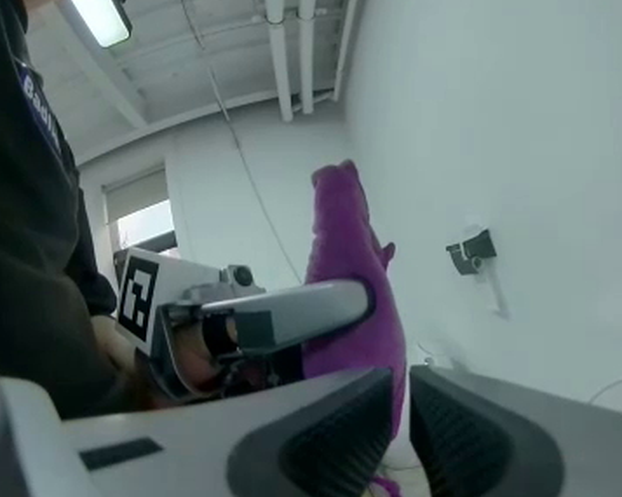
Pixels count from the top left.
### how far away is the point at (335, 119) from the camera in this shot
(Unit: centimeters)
Approximately 214.5 centimeters.

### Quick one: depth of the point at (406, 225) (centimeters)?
Estimated at 148.4 centimeters.

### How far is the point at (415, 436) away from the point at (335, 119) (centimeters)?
It's about 237.6 centimeters.

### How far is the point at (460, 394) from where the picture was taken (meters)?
The point at (460, 394) sits about 0.070 meters away.

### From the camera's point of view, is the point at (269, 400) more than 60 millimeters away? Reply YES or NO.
YES

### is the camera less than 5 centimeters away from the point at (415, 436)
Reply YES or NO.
NO

